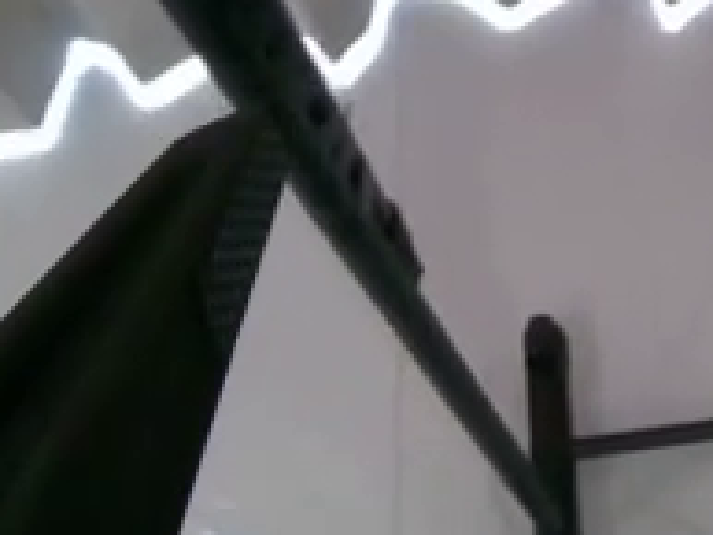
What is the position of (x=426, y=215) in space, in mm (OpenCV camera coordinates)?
(72, -52, 1213)

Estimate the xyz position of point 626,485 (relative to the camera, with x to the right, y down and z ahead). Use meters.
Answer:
(0.233, 0.190, 1.037)

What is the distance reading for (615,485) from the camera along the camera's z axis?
1.040m

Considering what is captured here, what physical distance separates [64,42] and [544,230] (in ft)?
1.791

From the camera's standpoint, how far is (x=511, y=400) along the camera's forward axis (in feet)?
3.615

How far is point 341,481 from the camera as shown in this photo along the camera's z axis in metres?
1.122

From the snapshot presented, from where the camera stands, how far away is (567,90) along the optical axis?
4.029ft

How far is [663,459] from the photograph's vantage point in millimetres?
1036

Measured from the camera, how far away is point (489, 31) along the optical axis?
128.3cm

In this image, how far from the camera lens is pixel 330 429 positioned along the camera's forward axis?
1.147 m

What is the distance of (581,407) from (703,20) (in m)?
0.439

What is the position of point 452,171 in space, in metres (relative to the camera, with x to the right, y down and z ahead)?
(0.099, -0.098, 1.228)

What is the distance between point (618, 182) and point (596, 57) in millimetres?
153

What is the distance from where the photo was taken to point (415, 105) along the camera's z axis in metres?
1.274

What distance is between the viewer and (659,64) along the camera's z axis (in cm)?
120.8
